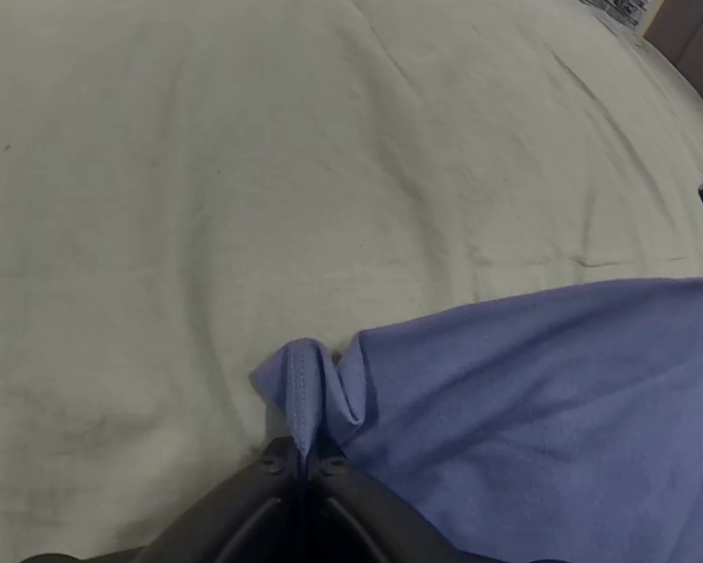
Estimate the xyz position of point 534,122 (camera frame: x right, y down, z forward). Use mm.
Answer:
(121, -102, 202)

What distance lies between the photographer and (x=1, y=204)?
0.101m

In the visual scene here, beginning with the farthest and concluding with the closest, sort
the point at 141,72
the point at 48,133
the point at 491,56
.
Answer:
the point at 491,56 → the point at 141,72 → the point at 48,133

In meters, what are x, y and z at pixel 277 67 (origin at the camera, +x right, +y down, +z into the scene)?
(-0.037, -0.116, 0.169)

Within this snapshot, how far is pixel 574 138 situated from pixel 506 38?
0.144 metres

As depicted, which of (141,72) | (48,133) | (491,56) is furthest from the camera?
(491,56)

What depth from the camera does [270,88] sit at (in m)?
0.158

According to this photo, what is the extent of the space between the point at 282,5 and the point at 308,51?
81 millimetres

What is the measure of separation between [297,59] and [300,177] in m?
0.093

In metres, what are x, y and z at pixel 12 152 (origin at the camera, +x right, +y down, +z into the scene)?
(-0.162, -0.065, 0.113)

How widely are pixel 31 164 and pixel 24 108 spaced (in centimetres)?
6.0

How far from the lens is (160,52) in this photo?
0.162 metres

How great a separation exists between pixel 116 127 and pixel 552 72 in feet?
1.123

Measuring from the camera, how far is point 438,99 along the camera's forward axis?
0.602 feet

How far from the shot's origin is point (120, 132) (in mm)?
129

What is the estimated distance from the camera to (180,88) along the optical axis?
0.149 metres

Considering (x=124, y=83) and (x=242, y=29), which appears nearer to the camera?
(x=124, y=83)

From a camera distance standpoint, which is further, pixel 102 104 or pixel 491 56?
pixel 491 56

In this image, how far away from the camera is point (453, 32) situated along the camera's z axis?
245 millimetres

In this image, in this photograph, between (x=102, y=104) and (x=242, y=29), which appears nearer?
(x=102, y=104)

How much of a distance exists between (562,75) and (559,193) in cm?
19.4

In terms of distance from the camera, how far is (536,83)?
0.236 metres

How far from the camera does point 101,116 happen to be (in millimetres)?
132
